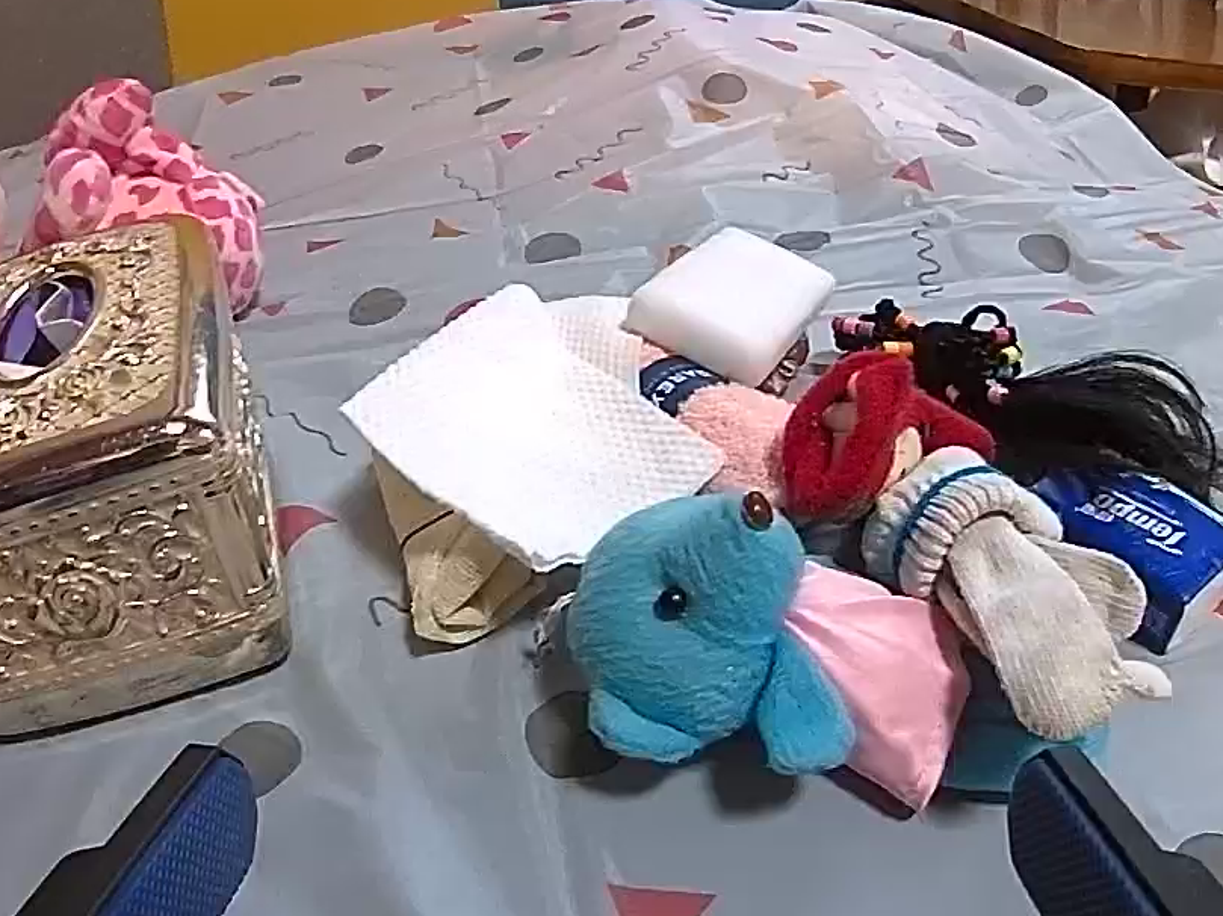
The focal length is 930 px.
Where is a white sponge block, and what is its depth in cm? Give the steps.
Location: (730, 304)
Edges: (665, 268), (803, 337)
Apparent size = √((803 - 665)² + (337 - 268)²) = 154 px
True size ≈ 6.1 cm
Depth = focal length · true size / apparent size = 930 · 6.1 / 154 = 36.8 cm
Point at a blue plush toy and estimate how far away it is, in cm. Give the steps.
Location: (681, 638)
Edges: (590, 682), (782, 624)
Apparent size = √((782 - 590)² + (682 - 624)²) = 201 px
True size ≈ 5.1 cm
Depth = focal length · true size / apparent size = 930 · 5.1 / 201 = 23.6 cm
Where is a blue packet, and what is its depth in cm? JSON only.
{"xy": [1176, 543], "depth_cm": 26.4}
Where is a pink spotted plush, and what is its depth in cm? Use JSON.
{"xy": [102, 168], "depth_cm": 32.2}
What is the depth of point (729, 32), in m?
0.664
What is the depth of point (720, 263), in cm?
37.5
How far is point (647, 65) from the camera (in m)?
0.620
